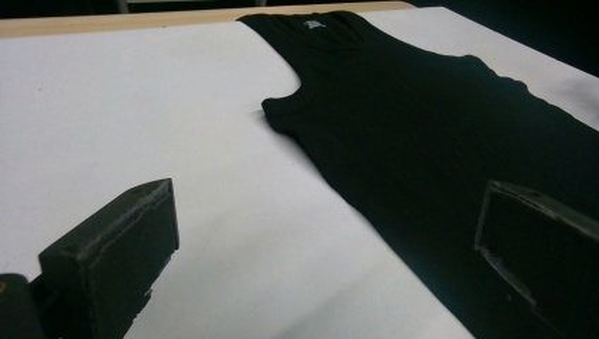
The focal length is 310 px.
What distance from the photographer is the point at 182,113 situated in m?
0.250

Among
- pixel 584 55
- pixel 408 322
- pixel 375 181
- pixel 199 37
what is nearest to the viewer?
pixel 408 322

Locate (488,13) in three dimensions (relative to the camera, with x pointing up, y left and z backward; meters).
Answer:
(0.322, -0.388, -0.626)

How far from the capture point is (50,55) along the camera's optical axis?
0.889 feet

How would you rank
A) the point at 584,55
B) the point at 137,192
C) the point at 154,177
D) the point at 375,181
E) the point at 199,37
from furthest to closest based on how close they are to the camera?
the point at 584,55
the point at 199,37
the point at 375,181
the point at 154,177
the point at 137,192

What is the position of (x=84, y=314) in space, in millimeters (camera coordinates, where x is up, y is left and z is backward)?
(-26, 39, -55)

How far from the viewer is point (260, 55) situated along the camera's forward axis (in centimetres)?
34.6

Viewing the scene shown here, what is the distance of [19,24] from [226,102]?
27.4cm

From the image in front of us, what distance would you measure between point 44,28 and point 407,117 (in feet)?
1.344

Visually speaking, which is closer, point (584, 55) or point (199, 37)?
point (199, 37)

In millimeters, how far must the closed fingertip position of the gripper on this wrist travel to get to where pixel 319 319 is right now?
81

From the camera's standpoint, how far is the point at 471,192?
0.243m

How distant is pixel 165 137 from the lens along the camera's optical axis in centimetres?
22.6

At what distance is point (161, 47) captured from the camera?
31.8 cm

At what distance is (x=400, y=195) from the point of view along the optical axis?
0.225 m

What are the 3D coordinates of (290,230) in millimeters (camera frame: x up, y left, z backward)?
(-38, 6, -190)

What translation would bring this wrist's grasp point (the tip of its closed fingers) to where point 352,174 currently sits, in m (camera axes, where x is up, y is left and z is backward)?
(0.004, -0.030, -0.117)

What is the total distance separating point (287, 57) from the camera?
0.350m

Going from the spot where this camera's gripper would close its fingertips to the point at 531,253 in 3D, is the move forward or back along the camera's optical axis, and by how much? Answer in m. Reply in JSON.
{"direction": "back", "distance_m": 0.042}

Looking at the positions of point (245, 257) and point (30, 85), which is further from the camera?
point (30, 85)

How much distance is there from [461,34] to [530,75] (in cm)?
14.0

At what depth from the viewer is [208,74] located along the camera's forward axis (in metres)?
0.299

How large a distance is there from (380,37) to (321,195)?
33.3 cm

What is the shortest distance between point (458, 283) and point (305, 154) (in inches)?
5.30

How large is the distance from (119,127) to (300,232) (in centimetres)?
15.4

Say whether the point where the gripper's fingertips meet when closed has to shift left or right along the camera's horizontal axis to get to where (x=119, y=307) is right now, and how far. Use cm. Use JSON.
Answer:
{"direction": "left", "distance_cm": 4.7}

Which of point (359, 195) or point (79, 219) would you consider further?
point (359, 195)
